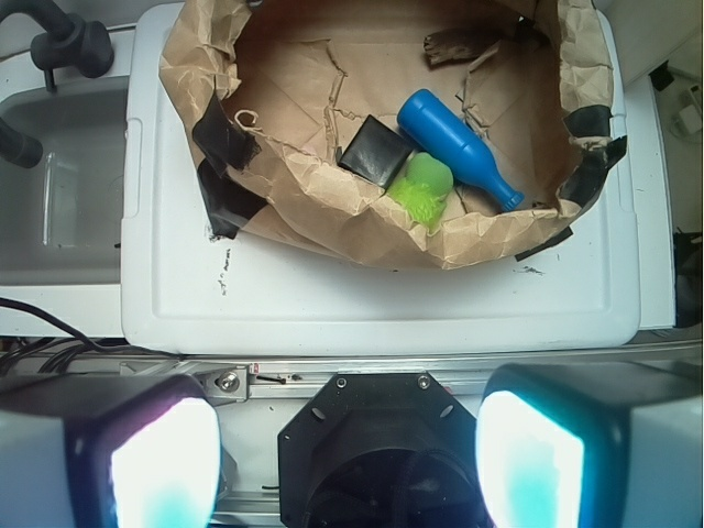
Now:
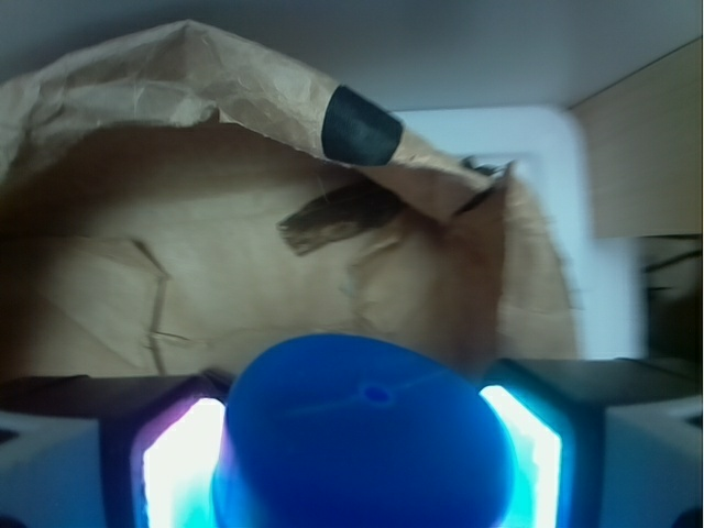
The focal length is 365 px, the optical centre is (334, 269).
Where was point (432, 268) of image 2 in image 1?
[518, 88]
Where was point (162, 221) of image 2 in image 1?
[347, 41]
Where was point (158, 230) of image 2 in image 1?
[345, 45]
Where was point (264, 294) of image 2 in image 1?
[406, 91]
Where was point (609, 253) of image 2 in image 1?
[641, 102]
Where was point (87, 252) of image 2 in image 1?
[298, 54]
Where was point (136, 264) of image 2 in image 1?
[328, 64]
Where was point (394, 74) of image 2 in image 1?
out of view
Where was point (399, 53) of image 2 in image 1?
out of view
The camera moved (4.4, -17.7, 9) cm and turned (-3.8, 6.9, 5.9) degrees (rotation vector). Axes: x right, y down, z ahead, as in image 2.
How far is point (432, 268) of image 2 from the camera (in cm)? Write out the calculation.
Match in image 1: (518, 88)
Lens distortion: too large to triangulate
Depth by eye ≈ 19.5 cm
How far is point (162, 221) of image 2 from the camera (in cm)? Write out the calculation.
Match in image 1: (347, 41)
Lens distortion: too large to triangulate
Depth by eye ≈ 18.0 cm
